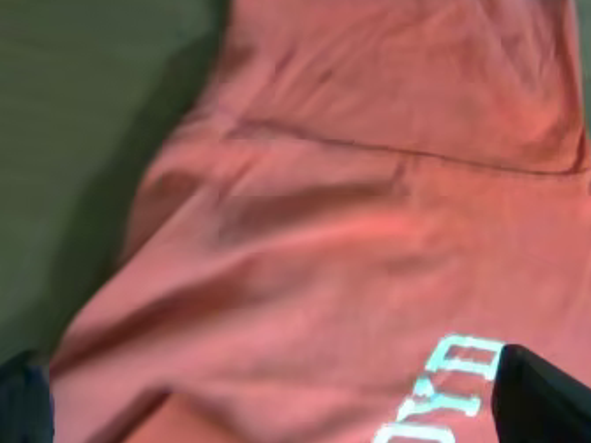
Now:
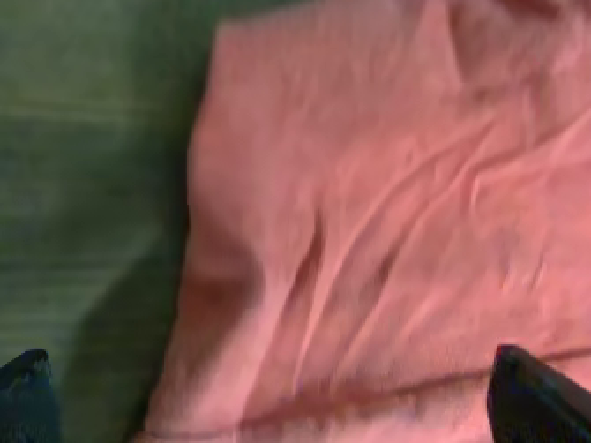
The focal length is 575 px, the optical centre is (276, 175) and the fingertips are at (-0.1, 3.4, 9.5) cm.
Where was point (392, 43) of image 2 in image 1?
out of view
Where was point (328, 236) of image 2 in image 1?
[298, 50]
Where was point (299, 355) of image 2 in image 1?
[274, 103]
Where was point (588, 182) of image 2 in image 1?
[450, 59]
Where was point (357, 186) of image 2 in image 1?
[318, 26]
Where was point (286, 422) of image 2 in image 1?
[260, 126]
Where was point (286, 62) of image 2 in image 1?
out of view
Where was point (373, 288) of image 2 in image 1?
[317, 83]
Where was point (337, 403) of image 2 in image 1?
[287, 131]
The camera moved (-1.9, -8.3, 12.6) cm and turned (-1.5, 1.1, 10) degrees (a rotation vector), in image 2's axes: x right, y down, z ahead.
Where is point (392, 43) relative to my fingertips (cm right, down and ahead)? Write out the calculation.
In image 1: out of view, so can't triangulate
Estimated depth: about 14.0 cm
Right of the camera = (x - centre x) * depth / focal length = (392 - 276) * 14.0 / 575 = 2.8 cm
Down from the camera = (y - centre y) * depth / focal length = (43 - 175) * 14.0 / 575 = -3.2 cm
Offset = (right, down, depth) - fingertips = (2.8, -3.2, 14.0) - (-0.1, 3.4, 9.5) = (2.9, -6.6, 4.5) cm
Would the fingertips close on that exact spot? no
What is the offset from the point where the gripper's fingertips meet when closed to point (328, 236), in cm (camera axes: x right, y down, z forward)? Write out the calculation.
In image 1: (298, 50)
Lens distortion: small
Corrected for the turn = (298, 50) rotated by (1.5, -1.1, -10) degrees = (264, 33)
Shift in y = 33 - 236 = -203 px
Pixels from centre = 33 - 175 = -142 px
Depth = (focal length * move down - pixels from centre * move ahead) / shift = (575 * (-8.3) - (-142) * 12.6) / (-203) = (-4772.5 - (-1789.2)) / (-203) = -2983.3 / (-203) = 14.7 cm
Right of the camera = (x - centre x) * depth / focal length = (328 - 276) * 14.7 / 575 = 1.3 cm
Down from the camera = (y - centre y) * depth / focal length = (236 - 175) * 14.7 / 575 = 1.6 cm
Offset = (right, down, depth) - fingertips = (1.3, 1.6, 14.7) - (-0.1, 3.4, 9.5) = (1.4, -1.8, 5.2) cm
Would the fingertips close on that exact spot? no
